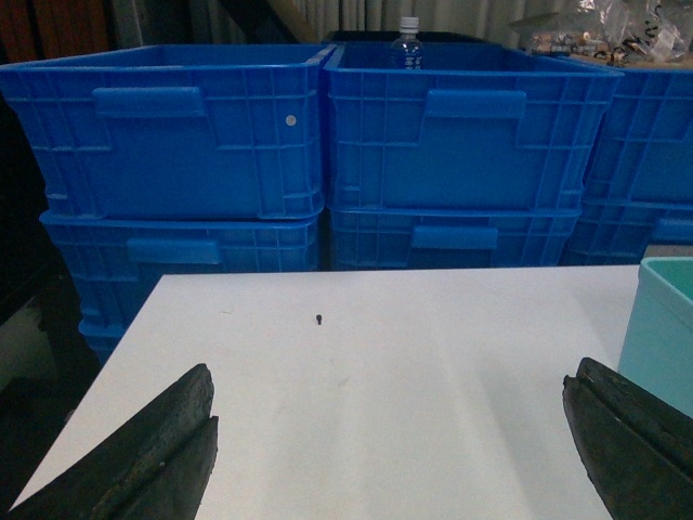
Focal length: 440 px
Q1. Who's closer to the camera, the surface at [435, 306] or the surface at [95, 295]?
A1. surface at [435, 306]

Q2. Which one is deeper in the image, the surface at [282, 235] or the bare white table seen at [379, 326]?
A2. surface at [282, 235]

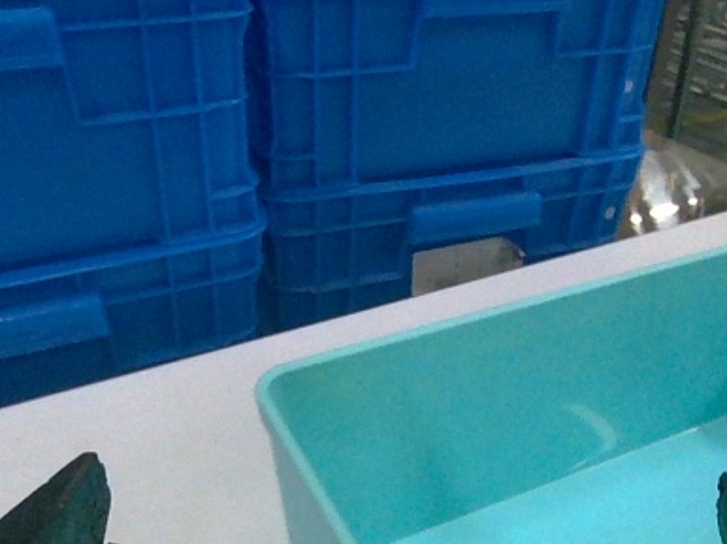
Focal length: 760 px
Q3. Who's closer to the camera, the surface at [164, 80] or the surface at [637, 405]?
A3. surface at [637, 405]

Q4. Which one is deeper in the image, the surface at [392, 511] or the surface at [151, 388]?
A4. surface at [151, 388]

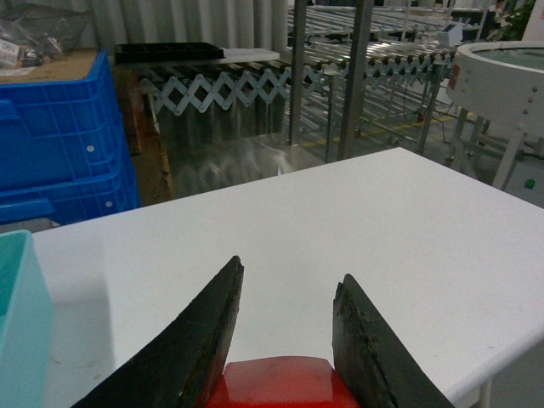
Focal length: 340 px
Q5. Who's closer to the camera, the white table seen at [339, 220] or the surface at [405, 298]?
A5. surface at [405, 298]

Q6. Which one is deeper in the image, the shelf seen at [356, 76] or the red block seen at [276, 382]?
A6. shelf

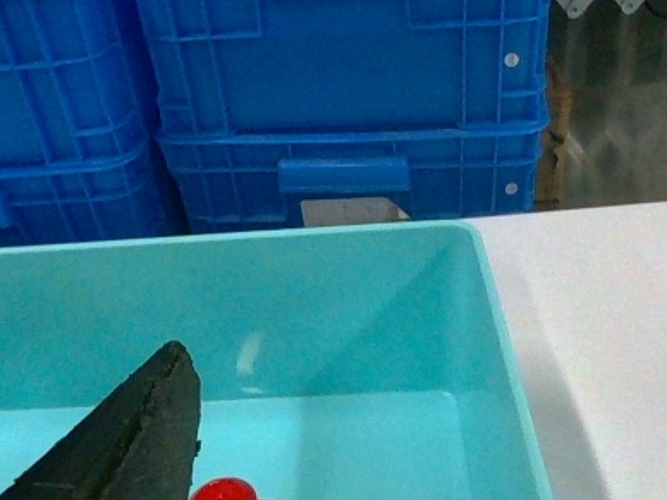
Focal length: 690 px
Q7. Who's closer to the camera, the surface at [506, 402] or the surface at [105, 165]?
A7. surface at [506, 402]

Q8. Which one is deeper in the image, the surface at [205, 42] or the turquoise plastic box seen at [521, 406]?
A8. surface at [205, 42]

